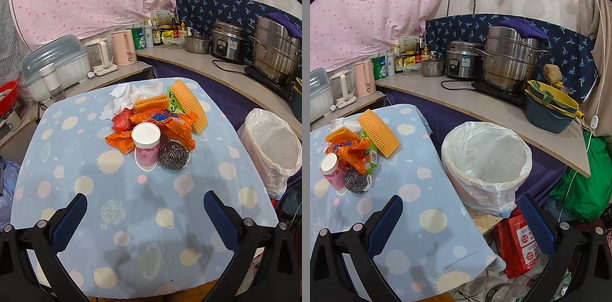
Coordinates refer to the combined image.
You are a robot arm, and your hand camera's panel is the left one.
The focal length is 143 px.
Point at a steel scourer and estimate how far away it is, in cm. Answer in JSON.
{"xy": [173, 155], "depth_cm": 26.7}
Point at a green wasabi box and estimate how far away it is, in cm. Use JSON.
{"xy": [173, 100], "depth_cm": 33.9}
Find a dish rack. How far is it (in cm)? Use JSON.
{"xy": [55, 65], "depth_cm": 52.3}
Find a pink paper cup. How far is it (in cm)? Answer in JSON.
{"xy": [146, 145], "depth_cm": 24.5}
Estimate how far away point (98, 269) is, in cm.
18.3
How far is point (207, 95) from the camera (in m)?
0.47
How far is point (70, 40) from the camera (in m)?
0.55
